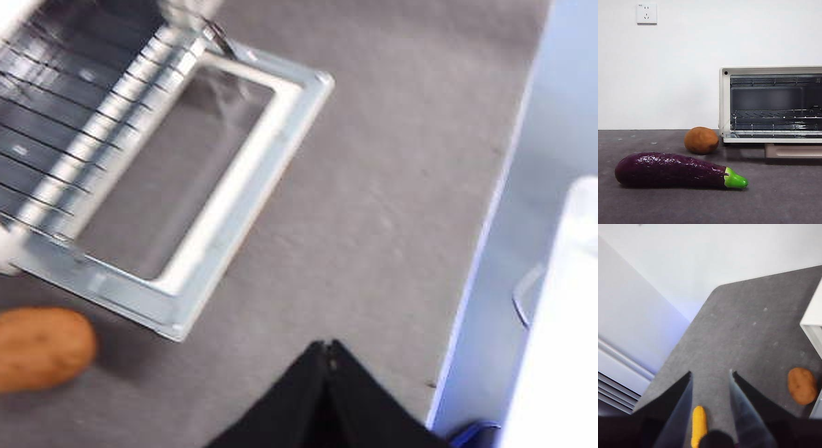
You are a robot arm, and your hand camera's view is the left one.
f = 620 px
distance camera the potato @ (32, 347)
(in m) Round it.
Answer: 0.48 m.
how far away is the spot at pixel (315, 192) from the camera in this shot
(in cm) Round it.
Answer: 60 cm.
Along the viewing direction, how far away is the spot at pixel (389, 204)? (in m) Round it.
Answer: 0.59 m.
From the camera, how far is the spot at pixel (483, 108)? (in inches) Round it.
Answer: 25 in.
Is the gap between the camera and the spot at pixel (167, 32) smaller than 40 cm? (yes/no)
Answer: No.
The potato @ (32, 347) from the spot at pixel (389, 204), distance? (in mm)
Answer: 329 mm.
